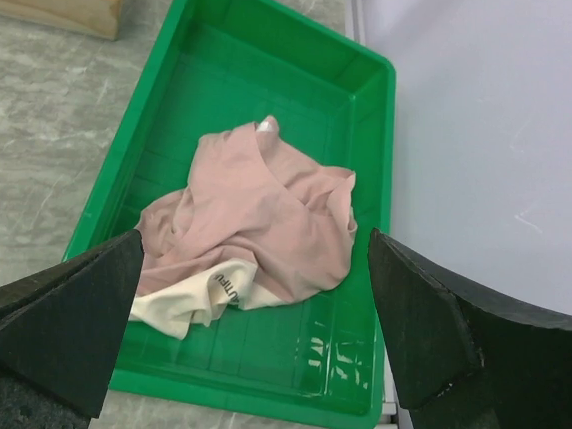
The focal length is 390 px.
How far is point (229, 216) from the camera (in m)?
0.334
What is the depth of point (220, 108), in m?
0.404
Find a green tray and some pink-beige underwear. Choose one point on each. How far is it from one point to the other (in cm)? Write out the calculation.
Green tray: at (240, 43), depth ≈ 44.3 cm
Pink-beige underwear: at (264, 216), depth ≈ 35.4 cm
Offset in the image plane ≈ 19.1 cm
Depth offset = 44.3 - 35.4 = 8.9 cm
Distance = √(offset in the image plane² + depth offset²) = √(19.1² + 8.9²) = 21.1 cm
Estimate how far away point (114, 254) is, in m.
0.123
